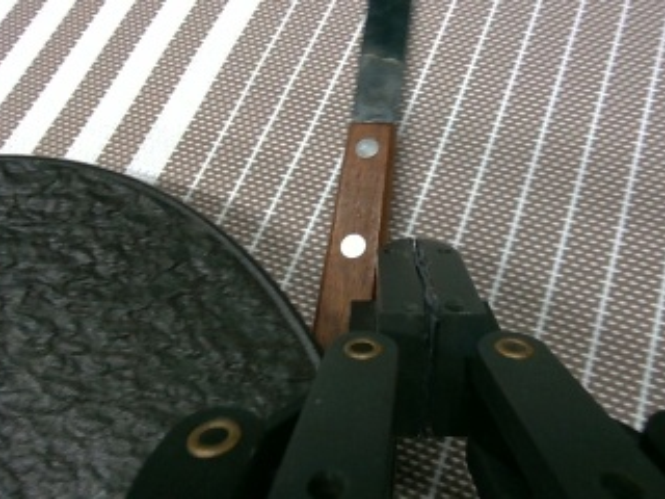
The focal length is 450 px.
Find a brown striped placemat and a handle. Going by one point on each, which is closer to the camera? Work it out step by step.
Brown striped placemat: pixel (589, 125), depth: about 12.7 cm
Handle: pixel (358, 233), depth: about 9.5 cm
Comparison: 9.5 < 12.7
Answer: handle
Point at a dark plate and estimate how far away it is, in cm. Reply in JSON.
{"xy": [117, 325], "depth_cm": 10.2}
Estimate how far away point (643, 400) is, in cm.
10.2
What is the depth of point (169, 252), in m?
0.102
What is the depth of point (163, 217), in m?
0.103
